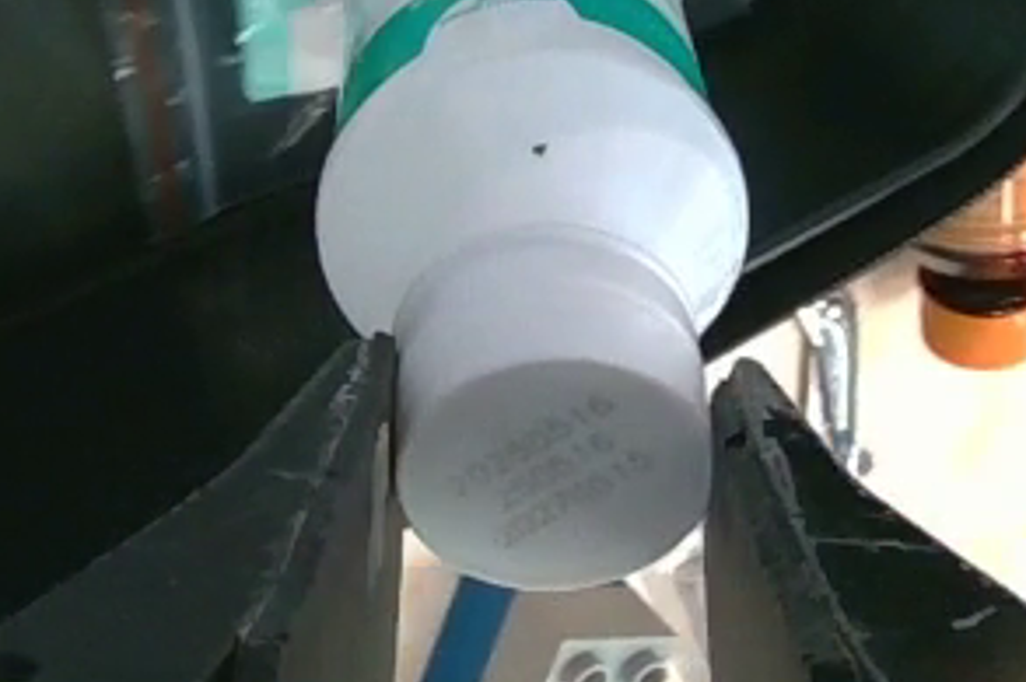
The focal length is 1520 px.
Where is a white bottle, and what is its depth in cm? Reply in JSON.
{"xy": [530, 187], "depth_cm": 14.8}
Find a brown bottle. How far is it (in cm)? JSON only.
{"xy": [985, 253], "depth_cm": 32.7}
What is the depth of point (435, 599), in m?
0.34
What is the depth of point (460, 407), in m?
0.13
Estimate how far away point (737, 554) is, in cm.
9.5
